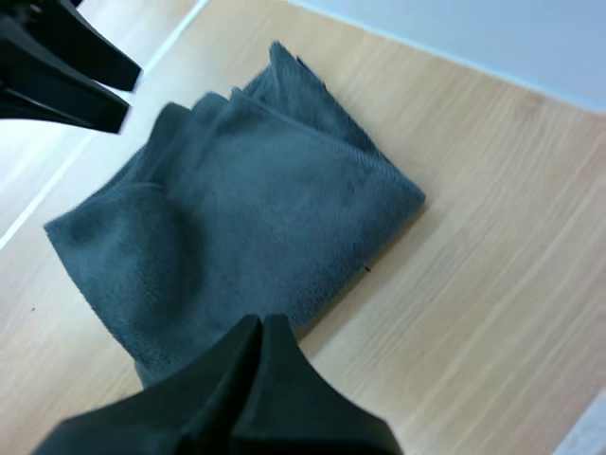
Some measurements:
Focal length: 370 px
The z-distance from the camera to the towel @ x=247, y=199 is 24.6 centimeters.
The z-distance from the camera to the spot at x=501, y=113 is 21.8 centimeters.
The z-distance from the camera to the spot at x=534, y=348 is 17.5 centimeters.
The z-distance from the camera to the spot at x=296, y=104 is 26.5 centimeters.
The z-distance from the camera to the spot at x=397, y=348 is 19.9 centimeters.
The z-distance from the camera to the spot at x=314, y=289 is 21.4 centimeters.
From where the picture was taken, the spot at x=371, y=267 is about 21.8 centimeters away.
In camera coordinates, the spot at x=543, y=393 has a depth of 16.8 centimeters.
